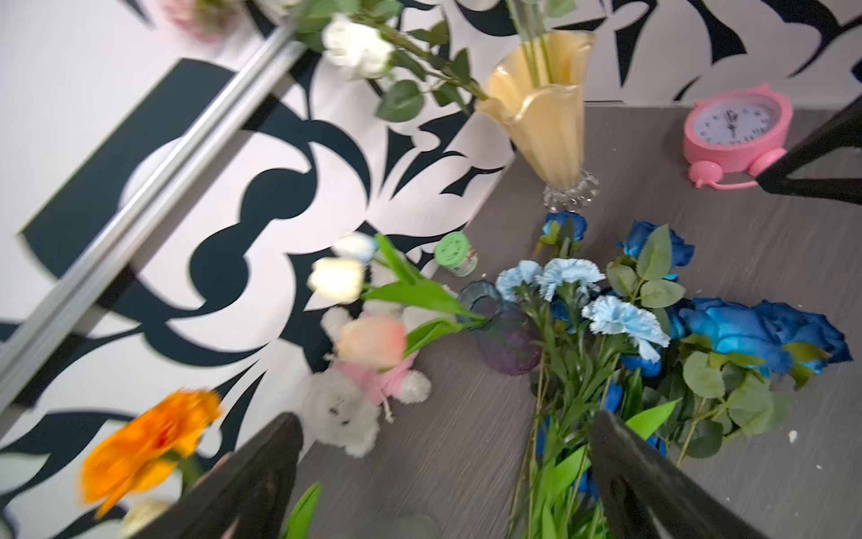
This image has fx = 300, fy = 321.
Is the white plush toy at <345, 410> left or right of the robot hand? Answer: left
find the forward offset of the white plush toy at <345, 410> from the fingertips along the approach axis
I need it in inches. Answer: 9.8 in
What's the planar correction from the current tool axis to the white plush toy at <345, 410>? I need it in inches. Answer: 5.6 in left and 12.2 in down
